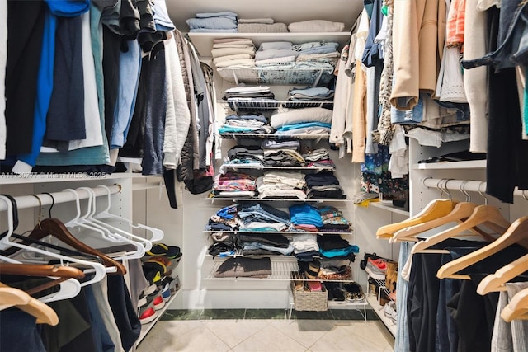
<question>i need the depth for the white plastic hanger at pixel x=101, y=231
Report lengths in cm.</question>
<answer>94.4 cm.</answer>
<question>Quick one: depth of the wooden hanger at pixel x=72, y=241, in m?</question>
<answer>0.863 m.</answer>
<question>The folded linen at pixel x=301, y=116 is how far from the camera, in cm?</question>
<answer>166.9 cm.</answer>
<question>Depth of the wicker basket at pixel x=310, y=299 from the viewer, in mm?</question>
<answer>1623 mm.</answer>
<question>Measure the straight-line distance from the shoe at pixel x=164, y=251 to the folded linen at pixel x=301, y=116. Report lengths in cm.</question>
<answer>117.3 cm.</answer>
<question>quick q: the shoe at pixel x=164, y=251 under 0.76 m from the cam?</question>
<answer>No.</answer>
